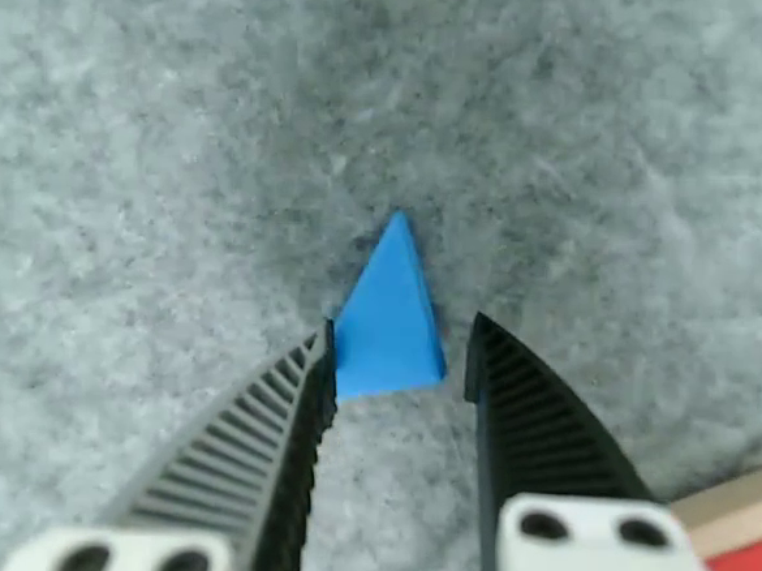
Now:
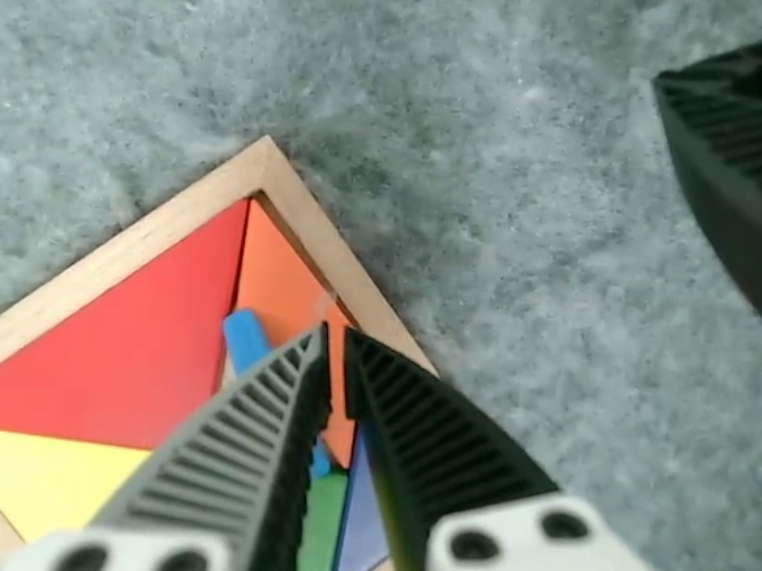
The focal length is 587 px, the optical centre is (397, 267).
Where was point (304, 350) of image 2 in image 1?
on the gripper
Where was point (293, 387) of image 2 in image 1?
on the gripper
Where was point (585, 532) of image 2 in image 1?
on the gripper
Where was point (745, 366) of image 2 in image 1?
out of view
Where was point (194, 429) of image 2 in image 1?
on the gripper
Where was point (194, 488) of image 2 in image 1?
on the gripper
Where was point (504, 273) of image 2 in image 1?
out of view
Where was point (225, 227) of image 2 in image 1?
out of view
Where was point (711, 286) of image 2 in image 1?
out of view
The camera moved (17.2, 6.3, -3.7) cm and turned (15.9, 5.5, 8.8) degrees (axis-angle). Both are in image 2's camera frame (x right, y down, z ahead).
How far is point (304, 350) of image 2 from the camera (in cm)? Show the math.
Same point in image 1: it moves with the camera, so can't triangulate
Depth by eye: about 11.5 cm
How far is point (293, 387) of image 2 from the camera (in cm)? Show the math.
Same point in image 1: it moves with the camera, so can't triangulate
Depth by eye: about 10.2 cm
